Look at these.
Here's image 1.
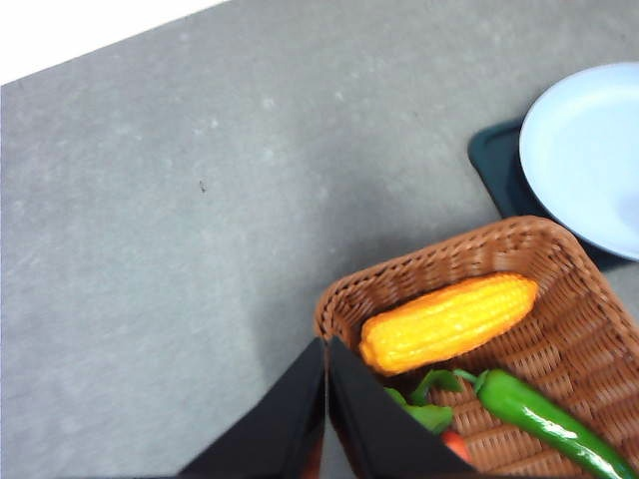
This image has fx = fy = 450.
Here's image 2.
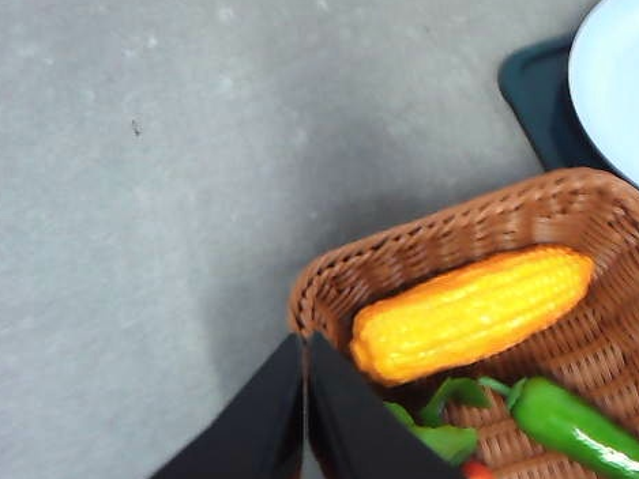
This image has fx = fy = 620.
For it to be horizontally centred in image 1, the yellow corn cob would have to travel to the left.
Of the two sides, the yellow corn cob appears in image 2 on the right.
